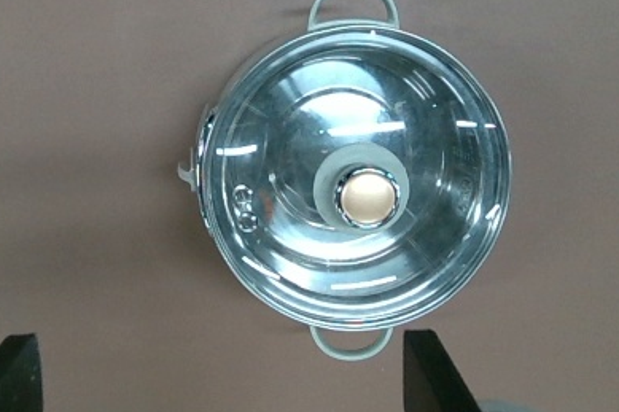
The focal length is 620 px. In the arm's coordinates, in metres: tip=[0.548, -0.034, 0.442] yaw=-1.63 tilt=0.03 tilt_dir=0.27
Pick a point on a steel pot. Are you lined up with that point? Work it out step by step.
Steel pot: at (349, 167)
Where the gripper would land: (252, 149)
Offset right in the picture ≈ 0.071 m
Offset up in the picture ≈ 0.001 m
Picture right, in the arm's axes = (cos(yaw), sin(yaw)) = (cos(-1.63), sin(-1.63)) = (-0.059, -0.998)
Picture up, in the arm's axes = (-sin(yaw), cos(yaw)) = (0.998, -0.059)
Move = offset right × picture right + offset up × picture up = 0.071 × (-0.059, -0.998) + 0.001 × (0.998, -0.059) = (-0.003, -0.071) m
Target = tip + move = (0.548, -0.034) + (-0.003, -0.071) = (0.545, -0.105) m
Length of the move = √((-0.003)² + (-0.071)²) = 0.071 m
Lined up (within 0.02 m)? 0.071 ≥ 0.02, so no
